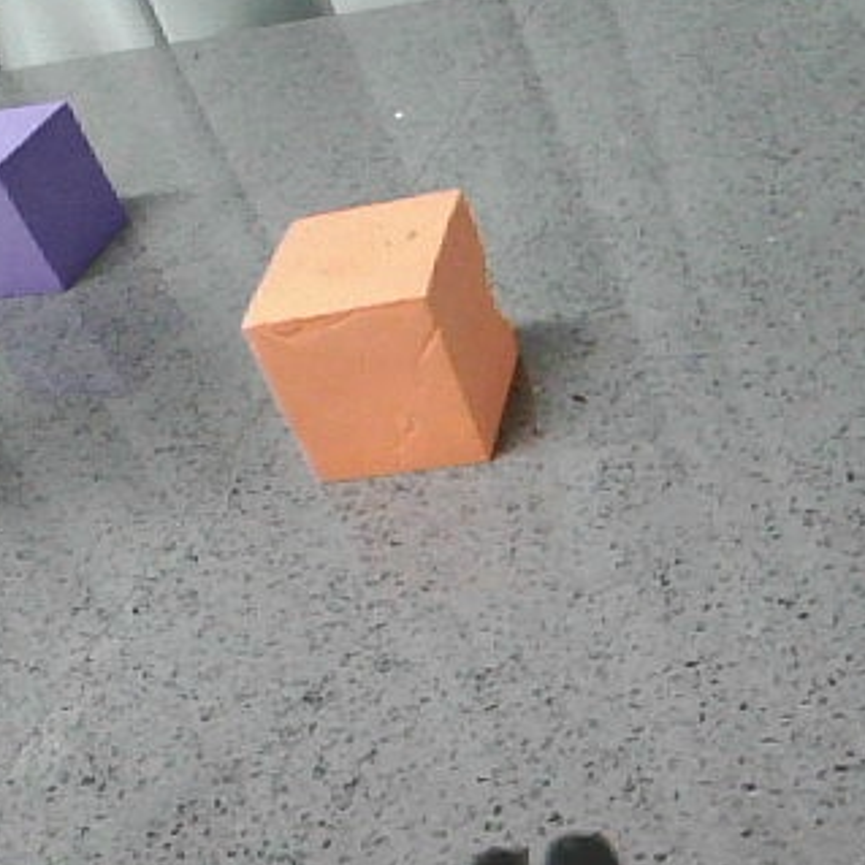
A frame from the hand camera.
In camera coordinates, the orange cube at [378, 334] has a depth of 389mm.
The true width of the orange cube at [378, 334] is 80mm.
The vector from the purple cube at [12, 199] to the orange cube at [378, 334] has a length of 261mm.
